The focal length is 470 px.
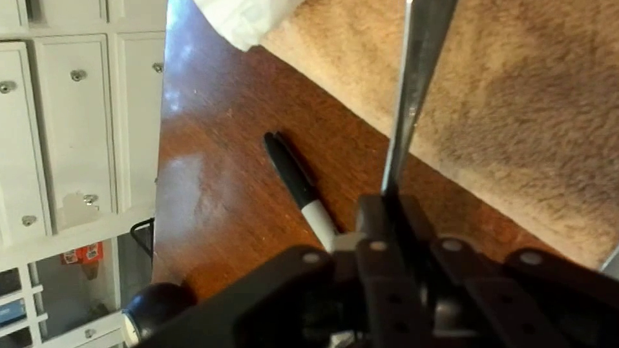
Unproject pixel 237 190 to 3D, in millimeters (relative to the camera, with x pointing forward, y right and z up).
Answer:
(335, -51, -12)

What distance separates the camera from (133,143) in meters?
1.667

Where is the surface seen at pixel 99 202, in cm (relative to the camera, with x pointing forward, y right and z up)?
(167.0, -74.6, -10.1)

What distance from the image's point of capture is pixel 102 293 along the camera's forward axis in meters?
2.067

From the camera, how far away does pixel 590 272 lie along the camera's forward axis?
0.116 m

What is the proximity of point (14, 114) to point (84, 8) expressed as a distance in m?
0.369

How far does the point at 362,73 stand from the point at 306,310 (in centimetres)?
12.8

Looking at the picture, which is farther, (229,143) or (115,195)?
(115,195)

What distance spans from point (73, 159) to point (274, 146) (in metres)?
1.471

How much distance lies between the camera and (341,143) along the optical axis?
246 millimetres

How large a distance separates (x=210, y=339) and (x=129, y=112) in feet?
5.409

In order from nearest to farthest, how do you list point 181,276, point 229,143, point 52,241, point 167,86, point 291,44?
point 291,44 → point 229,143 → point 167,86 → point 181,276 → point 52,241

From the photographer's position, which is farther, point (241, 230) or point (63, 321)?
point (63, 321)

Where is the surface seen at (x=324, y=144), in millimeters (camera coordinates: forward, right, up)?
(256, 8, 16)

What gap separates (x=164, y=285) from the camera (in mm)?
431

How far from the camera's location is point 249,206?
1.077ft

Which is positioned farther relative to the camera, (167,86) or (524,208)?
(167,86)

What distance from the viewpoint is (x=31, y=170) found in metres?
1.454

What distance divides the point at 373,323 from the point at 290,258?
0.035 meters

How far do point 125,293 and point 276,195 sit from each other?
191.9 centimetres

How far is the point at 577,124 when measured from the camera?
0.513 feet

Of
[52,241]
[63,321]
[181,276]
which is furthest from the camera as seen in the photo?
[63,321]

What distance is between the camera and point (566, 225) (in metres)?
0.167
